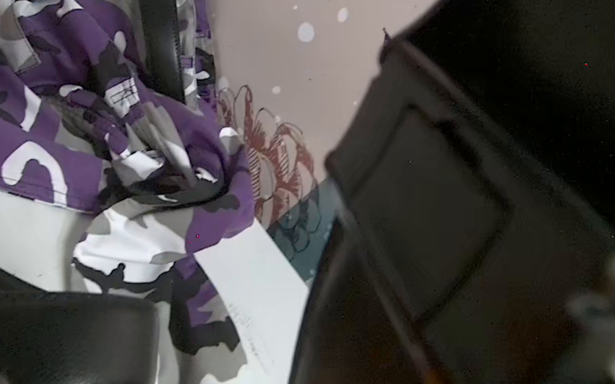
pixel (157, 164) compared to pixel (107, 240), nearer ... pixel (107, 240)
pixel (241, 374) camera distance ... 16.5 inches
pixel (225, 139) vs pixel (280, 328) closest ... pixel (225, 139)
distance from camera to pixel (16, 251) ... 13.5 inches
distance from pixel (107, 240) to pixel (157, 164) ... 3.5 inches
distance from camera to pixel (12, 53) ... 16.0 inches
